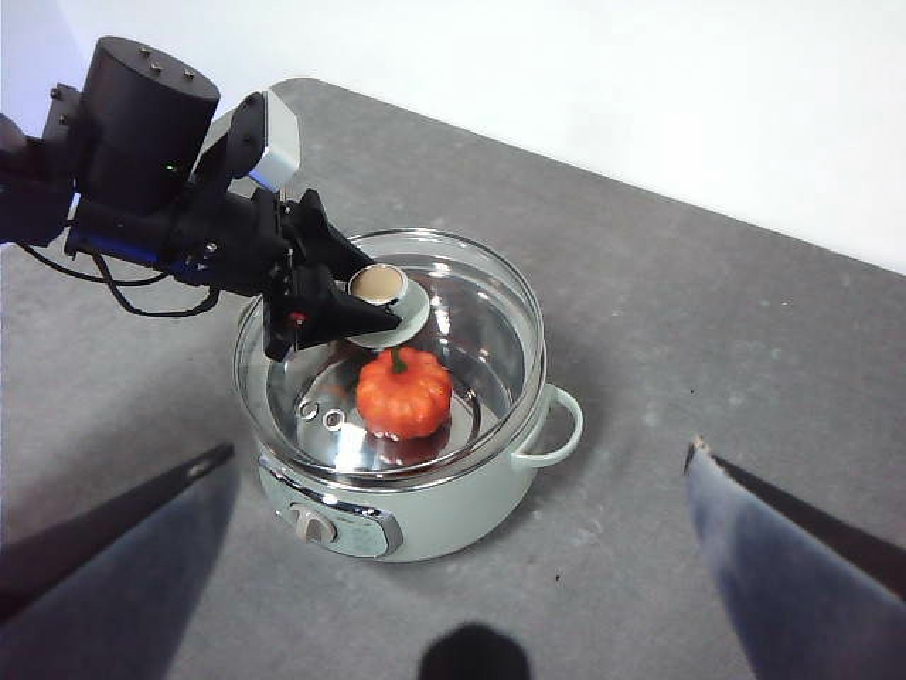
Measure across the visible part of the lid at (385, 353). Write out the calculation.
Actual size ≈ 24.2 cm
Edges: (234, 368), (541, 339)
Size in the image = √((541 − 234)² + (368 − 339)²) = 308 px
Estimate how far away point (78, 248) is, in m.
0.37
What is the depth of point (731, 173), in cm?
78.8
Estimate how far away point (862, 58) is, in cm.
62.7
